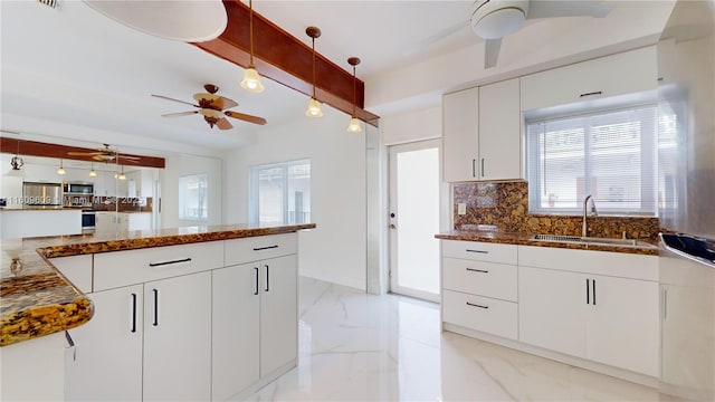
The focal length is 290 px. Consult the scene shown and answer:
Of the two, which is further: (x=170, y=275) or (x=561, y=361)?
(x=561, y=361)

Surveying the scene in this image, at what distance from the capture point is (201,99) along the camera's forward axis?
306 centimetres

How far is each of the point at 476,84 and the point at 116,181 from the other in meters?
6.48

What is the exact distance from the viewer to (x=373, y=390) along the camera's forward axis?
73.8 inches

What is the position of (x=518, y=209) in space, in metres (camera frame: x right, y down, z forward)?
(1.59, 0.08, 2.83)

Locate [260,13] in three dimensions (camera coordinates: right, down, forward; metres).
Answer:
(-0.74, -1.43, 2.19)

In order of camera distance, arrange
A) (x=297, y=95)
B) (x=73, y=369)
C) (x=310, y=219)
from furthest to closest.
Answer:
1. (x=310, y=219)
2. (x=297, y=95)
3. (x=73, y=369)

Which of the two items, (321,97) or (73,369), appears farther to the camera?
(321,97)

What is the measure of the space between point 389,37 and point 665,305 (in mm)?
2528

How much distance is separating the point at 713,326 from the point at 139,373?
7.31 feet

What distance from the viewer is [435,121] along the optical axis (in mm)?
3400

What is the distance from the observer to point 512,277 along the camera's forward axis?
2311mm

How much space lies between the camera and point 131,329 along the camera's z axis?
133cm

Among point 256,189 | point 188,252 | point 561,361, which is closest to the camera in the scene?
point 188,252

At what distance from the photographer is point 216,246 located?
1.63 meters

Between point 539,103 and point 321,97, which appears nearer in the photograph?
point 539,103

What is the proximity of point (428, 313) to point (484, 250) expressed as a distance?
1131mm

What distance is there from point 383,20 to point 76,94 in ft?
12.9

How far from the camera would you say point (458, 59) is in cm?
270

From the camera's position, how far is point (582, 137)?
2607 millimetres

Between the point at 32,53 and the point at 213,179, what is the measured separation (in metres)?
3.65

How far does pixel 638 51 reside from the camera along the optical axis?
6.88ft

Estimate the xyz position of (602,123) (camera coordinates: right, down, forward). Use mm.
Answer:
(2144, -679, 2508)
